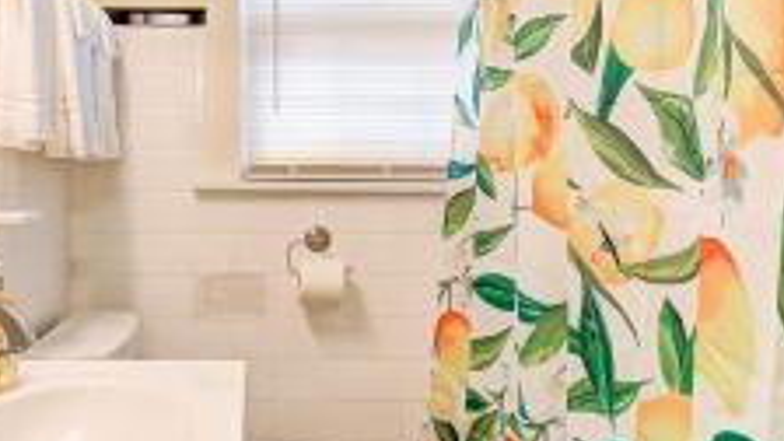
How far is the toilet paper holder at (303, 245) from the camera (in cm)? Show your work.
Endpoints: (286, 266), (331, 232)
Physical span ≈ 15.0 cm
Span in pixels = sqrt((331 - 286)^2 + (266 - 232)^2) = 56 px
Focal length ≈ 790 px
Distance = focal length * physical span / span in pixels = 790 * 15.0 / 56 = 211.6 cm
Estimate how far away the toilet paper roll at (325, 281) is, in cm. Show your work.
Endpoints: (295, 278), (349, 278)
Physical span ≈ 13.8 cm
Span in pixels = 349 - 295 = 54 px
Distance = focal length * physical span / span in pixels = 790 * 13.8 / 54 = 201.9 cm
